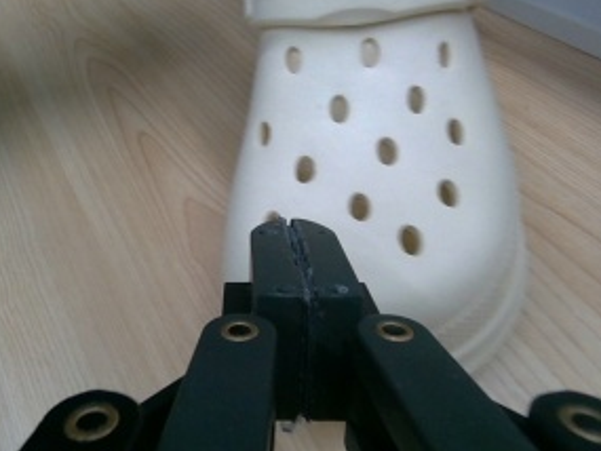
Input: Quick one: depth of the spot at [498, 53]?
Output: About 26 cm.
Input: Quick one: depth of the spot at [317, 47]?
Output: About 15 cm.
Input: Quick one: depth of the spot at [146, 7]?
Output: About 32 cm.
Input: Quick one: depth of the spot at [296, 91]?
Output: About 15 cm.
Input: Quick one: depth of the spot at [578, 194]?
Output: About 21 cm.
